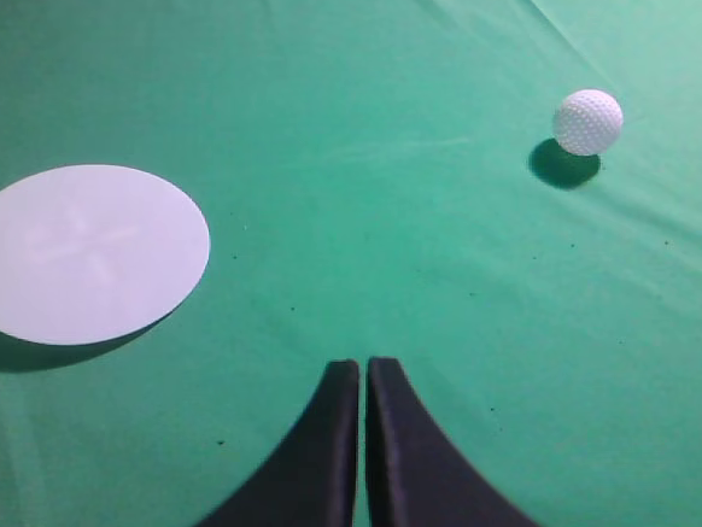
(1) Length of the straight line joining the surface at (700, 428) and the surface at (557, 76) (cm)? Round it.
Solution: 27cm.
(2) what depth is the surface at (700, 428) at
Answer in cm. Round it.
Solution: 26cm.
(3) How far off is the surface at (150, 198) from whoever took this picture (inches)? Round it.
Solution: 13in.
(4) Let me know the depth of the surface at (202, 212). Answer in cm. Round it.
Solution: 33cm.
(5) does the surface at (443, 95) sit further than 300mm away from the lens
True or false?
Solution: True.
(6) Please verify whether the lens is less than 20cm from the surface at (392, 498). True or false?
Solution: True.
